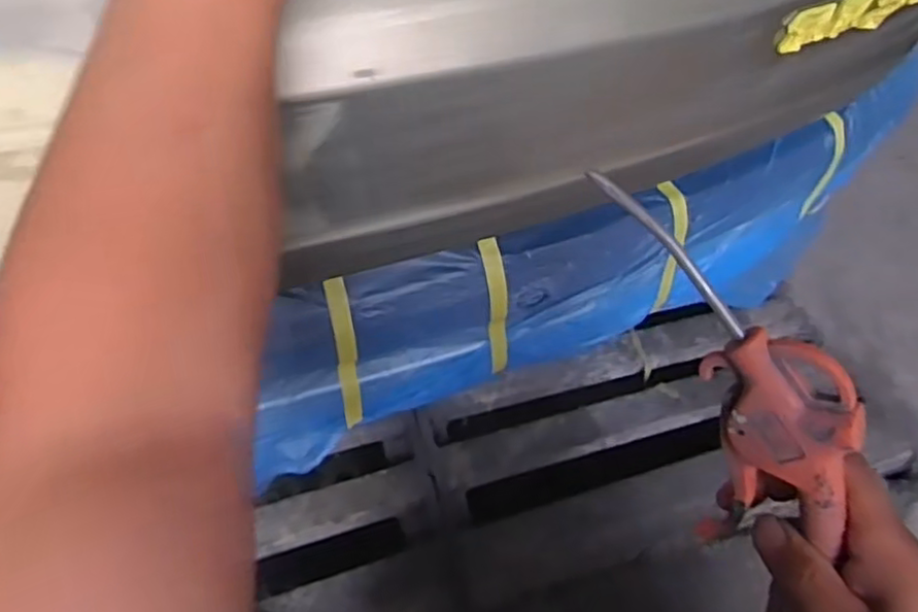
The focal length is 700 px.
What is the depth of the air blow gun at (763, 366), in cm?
31.2
